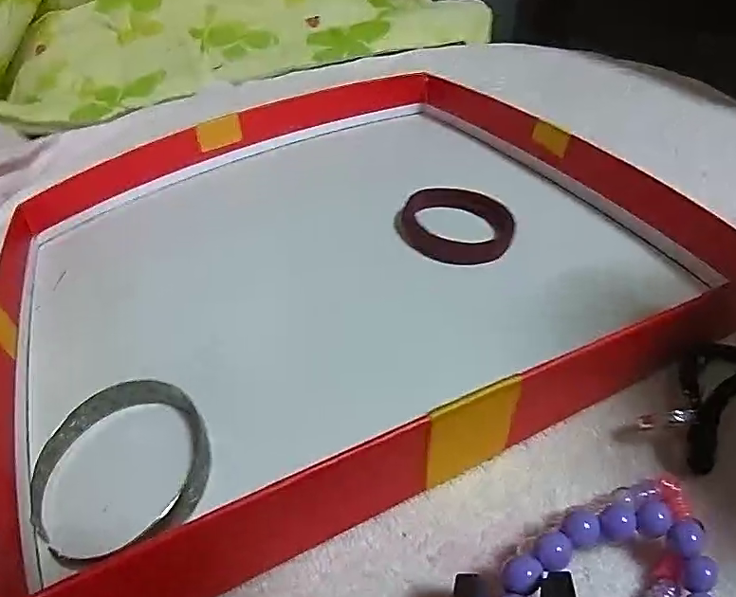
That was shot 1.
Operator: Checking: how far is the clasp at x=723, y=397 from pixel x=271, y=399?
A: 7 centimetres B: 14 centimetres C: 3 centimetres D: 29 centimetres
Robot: B
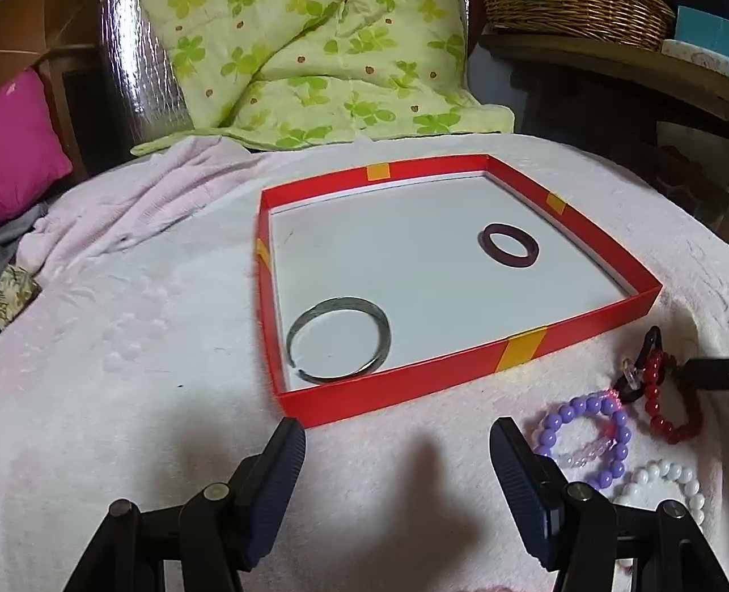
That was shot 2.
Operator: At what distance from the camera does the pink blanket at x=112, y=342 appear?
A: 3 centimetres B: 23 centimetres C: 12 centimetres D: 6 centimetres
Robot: B
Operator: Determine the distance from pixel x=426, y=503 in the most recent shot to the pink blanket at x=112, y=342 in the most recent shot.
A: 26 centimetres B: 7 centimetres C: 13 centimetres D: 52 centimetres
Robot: A
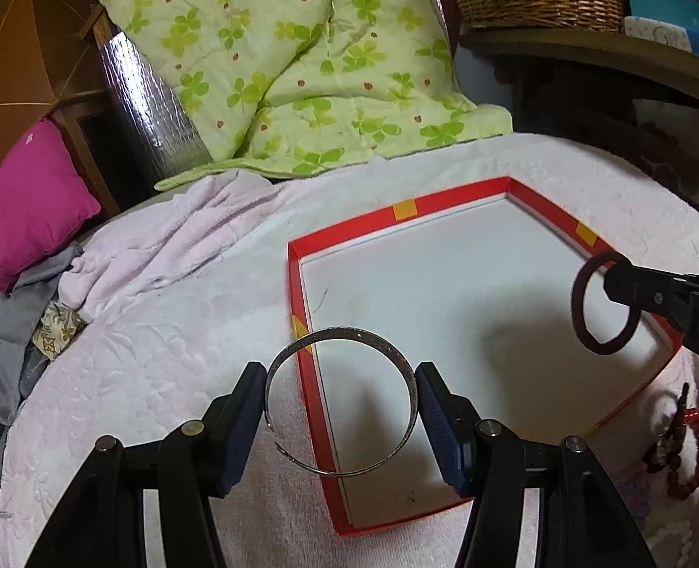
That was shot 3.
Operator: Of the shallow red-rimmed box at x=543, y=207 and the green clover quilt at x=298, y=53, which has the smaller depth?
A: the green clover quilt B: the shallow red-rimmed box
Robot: B
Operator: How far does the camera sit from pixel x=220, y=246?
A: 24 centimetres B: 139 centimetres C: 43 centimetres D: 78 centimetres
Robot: C
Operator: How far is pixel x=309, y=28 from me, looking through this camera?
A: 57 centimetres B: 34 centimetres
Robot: A
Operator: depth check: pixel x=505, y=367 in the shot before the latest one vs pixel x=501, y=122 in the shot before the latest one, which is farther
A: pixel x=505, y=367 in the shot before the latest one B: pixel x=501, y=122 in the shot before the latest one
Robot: B
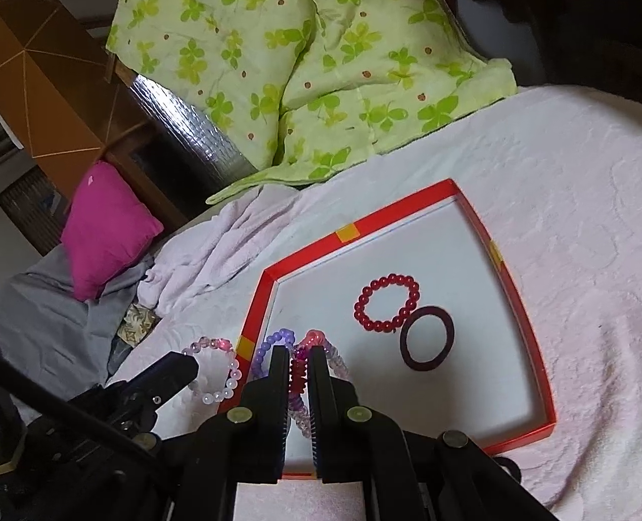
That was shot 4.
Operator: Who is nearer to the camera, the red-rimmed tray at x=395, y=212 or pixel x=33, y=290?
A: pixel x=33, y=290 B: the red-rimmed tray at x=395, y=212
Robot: B
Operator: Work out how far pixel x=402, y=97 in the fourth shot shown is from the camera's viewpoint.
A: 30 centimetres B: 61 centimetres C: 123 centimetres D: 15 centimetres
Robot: B
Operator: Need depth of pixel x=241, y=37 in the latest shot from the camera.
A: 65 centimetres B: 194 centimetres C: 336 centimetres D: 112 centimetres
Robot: A
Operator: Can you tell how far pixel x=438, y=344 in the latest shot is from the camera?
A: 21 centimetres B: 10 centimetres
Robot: A
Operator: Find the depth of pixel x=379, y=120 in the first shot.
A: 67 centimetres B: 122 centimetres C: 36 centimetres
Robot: C
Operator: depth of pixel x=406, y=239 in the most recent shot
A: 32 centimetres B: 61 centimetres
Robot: A
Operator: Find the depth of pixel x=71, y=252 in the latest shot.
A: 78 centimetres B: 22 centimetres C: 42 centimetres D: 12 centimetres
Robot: A
